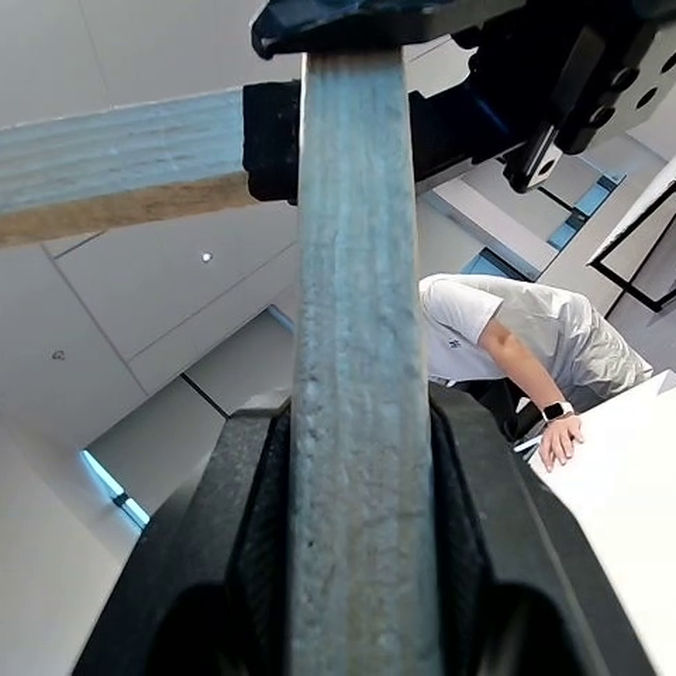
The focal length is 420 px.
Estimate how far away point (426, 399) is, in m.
0.072
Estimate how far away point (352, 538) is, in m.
0.064
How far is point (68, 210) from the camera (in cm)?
11.2
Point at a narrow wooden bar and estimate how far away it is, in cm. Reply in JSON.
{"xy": [358, 354], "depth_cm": 7.5}
